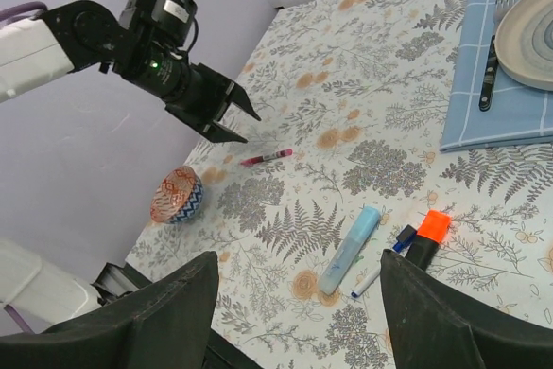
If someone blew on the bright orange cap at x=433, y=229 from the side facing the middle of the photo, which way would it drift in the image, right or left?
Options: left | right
right
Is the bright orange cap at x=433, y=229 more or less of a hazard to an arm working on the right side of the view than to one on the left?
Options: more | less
more
